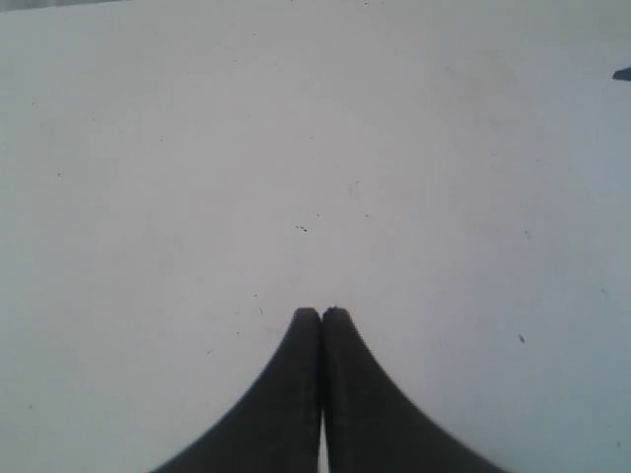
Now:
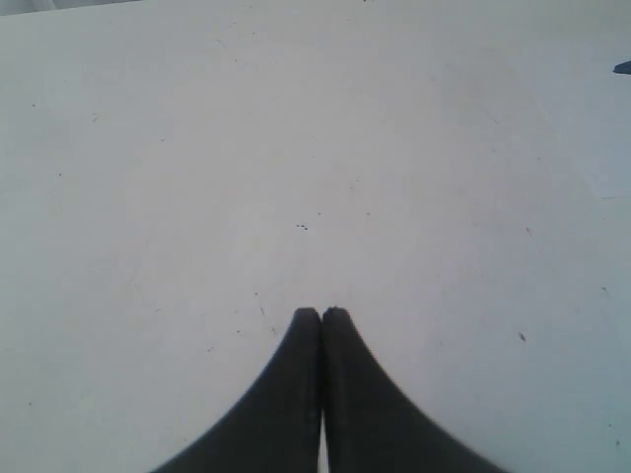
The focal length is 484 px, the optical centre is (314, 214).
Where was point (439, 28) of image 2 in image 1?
[438, 32]
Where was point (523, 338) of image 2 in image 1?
[522, 340]
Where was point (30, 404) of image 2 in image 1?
[26, 404]
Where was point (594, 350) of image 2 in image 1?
[593, 352]
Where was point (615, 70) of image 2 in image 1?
[614, 76]
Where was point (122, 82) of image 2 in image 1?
[122, 83]
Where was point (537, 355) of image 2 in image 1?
[536, 356]
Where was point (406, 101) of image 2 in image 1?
[405, 105]
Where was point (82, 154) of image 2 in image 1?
[81, 154]
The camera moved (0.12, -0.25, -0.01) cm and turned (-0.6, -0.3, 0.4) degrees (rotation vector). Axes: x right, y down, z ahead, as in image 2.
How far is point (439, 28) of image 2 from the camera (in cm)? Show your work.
Match in image 1: (438, 32)
Lens distortion: small
With the camera's turn undone = (438, 32) rotated by (0.6, 0.3, -0.4) degrees = (440, 25)
Shift in y = 25 - 28 = -3 px, too small to triangulate
Estimated depth ≈ 49.1 cm
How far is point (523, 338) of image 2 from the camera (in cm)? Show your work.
Match in image 1: (522, 340)
Lens distortion: small
With the camera's turn undone = (522, 340) rotated by (0.6, 0.3, -0.4) degrees = (525, 333)
Shift in y = 333 - 338 = -5 px, too small to triangulate
Estimated depth ≈ 23.6 cm
